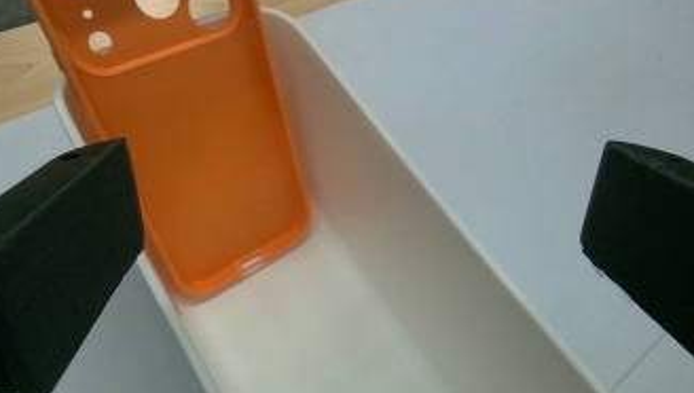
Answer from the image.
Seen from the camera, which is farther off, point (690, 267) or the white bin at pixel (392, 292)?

The white bin at pixel (392, 292)

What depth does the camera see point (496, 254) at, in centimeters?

26.1 cm

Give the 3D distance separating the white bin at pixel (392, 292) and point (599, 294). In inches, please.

4.9 in

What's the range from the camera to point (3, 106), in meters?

0.279 m

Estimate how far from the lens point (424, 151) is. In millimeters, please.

289 mm

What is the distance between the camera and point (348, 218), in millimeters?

224 mm

